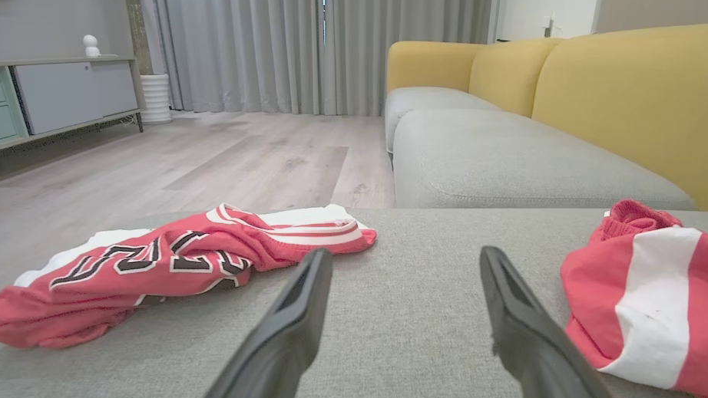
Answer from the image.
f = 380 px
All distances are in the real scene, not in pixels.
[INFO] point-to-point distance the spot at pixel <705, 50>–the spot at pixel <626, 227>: 771 mm.
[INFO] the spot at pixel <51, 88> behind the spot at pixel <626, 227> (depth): 1800 mm.
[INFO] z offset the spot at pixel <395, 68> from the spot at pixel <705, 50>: 2120 mm.
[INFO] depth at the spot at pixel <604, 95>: 1067 mm.
